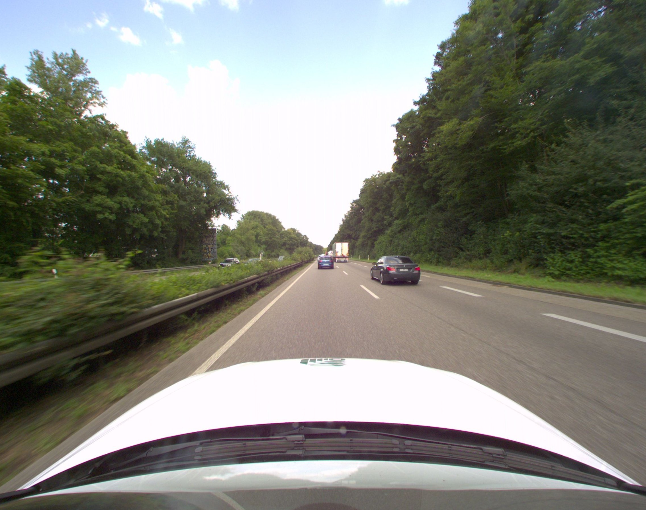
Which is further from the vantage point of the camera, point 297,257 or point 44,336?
point 297,257

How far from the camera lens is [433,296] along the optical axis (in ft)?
31.4

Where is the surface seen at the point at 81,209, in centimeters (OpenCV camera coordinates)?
(-1911, -354, 2155)

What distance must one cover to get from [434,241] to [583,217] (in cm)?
1468

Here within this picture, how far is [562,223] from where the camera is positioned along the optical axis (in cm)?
1311

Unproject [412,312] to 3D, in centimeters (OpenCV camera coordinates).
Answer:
(228, 146, 711)

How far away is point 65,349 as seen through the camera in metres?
2.86

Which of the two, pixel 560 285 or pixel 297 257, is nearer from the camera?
pixel 560 285

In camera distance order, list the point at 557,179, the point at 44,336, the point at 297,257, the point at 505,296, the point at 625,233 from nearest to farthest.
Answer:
1. the point at 44,336
2. the point at 505,296
3. the point at 625,233
4. the point at 557,179
5. the point at 297,257

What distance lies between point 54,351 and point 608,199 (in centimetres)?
1730

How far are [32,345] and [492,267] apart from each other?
21.0 m

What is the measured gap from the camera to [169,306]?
4.80m

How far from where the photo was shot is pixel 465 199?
23400 mm

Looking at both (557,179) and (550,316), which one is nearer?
(550,316)

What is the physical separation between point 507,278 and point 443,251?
12.2 meters

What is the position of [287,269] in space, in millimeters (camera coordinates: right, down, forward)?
(-2784, 1098, 21674)

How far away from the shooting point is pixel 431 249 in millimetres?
28931

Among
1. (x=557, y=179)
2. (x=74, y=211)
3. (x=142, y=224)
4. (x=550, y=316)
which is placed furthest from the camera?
(x=142, y=224)

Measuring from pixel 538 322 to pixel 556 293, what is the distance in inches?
228

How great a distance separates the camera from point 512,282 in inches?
498

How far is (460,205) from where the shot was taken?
2391 centimetres

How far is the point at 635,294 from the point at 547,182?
659cm

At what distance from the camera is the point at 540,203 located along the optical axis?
1491cm
